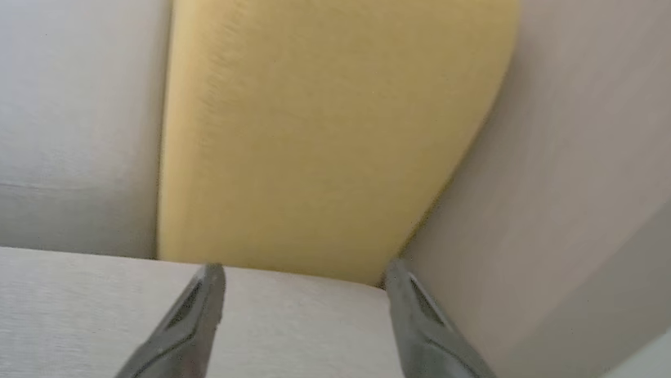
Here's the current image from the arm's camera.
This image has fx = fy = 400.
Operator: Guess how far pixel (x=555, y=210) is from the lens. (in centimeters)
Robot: 39.3 cm
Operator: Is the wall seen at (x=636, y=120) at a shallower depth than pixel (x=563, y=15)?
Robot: Yep
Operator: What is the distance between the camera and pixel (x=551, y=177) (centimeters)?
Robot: 40.5 cm
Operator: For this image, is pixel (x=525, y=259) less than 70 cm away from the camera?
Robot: Yep
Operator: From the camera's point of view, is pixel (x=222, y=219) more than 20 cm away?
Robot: Yep
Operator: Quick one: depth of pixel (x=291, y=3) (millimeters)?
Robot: 331 mm
